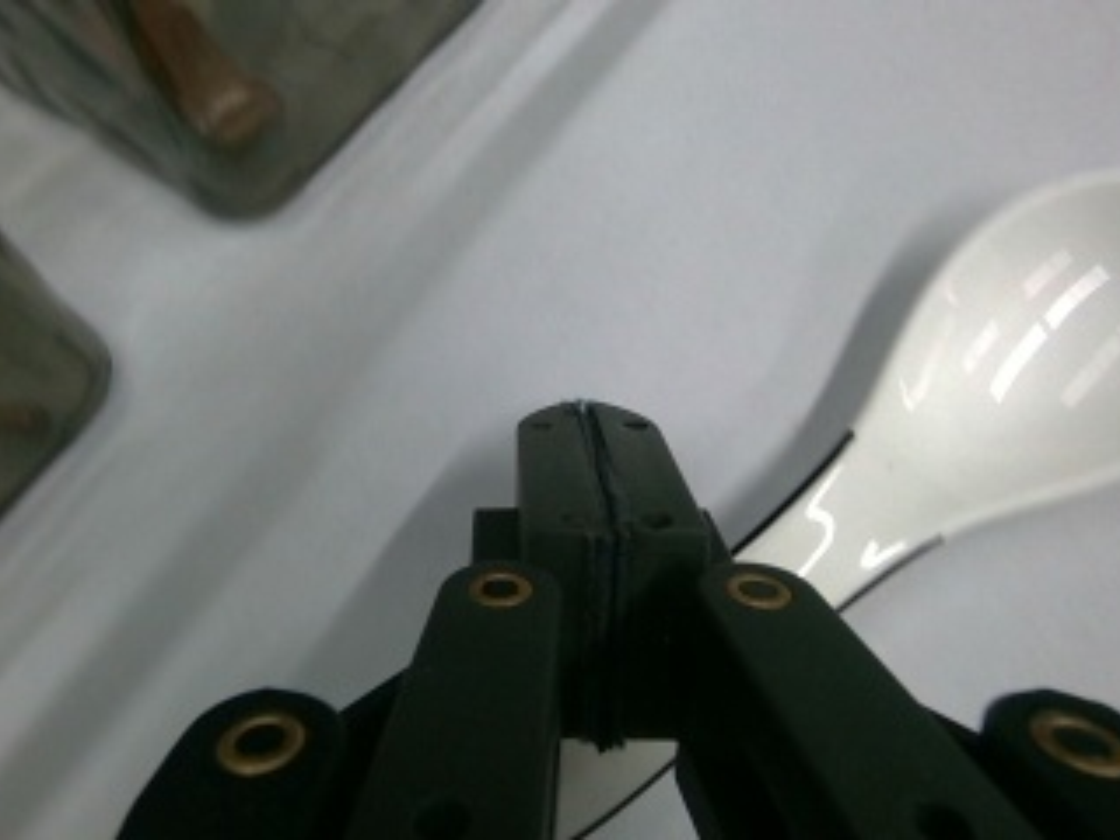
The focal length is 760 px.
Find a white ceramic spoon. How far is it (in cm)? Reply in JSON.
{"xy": [1072, 358], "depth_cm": 12.4}
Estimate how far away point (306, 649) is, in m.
0.104
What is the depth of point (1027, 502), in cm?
11.8
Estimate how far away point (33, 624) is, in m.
0.104
